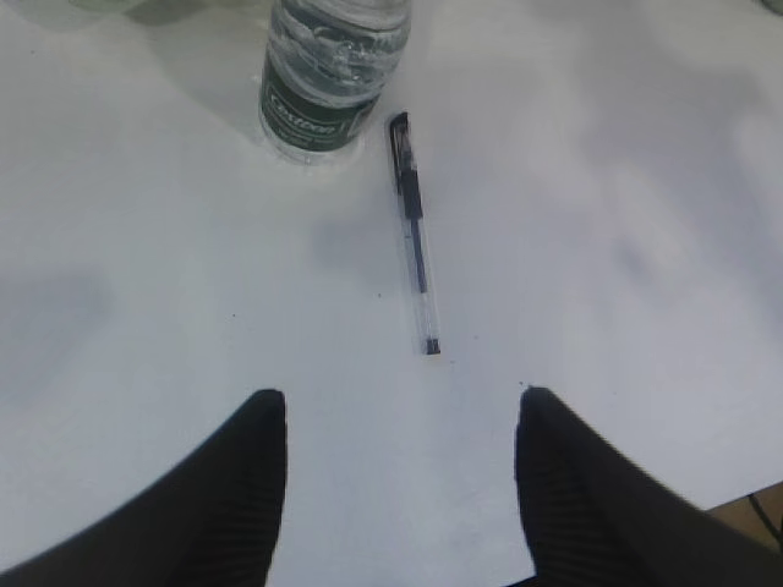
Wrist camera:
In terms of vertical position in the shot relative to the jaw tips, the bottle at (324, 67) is further up.
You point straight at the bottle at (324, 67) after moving 1.3 inches left and 2.4 inches up.
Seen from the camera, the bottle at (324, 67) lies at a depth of 10.3 inches.
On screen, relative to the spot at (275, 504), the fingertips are higher.
